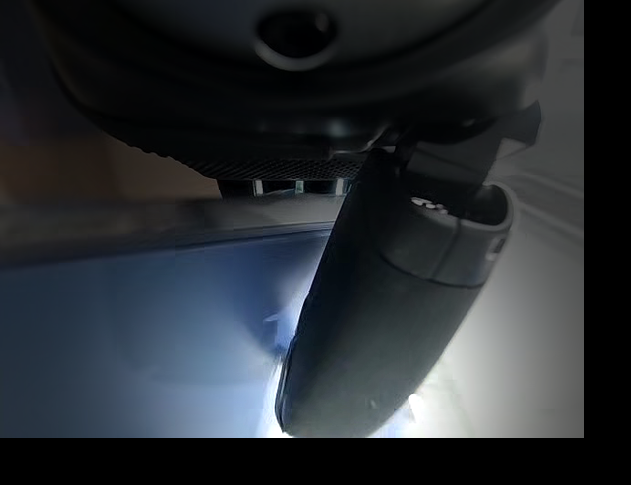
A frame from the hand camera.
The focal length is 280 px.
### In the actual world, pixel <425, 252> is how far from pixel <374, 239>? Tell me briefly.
The distance of pixel <425, 252> from pixel <374, 239> is about 0.010 m.

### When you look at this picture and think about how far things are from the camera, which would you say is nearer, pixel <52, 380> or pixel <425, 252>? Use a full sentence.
Of pixel <425, 252> and pixel <52, 380>, the one nearer the lens is pixel <425, 252>.

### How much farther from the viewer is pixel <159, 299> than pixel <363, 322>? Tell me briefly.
The range offset of pixel <159, 299> beyond pixel <363, 322> is 0.028 m.

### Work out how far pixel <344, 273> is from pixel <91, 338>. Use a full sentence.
The direct distance between pixel <344, 273> and pixel <91, 338> works out to 0.093 m.

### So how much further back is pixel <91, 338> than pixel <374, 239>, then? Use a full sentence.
Along the viewing axis, pixel <91, 338> lies beyond pixel <374, 239> by 0.037 m.

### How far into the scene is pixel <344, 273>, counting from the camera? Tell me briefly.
Pixel <344, 273> has a depth from the camera of 0.067 m.

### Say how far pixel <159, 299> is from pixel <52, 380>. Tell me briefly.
From pixel <159, 299> to pixel <52, 380> it is 0.053 m.

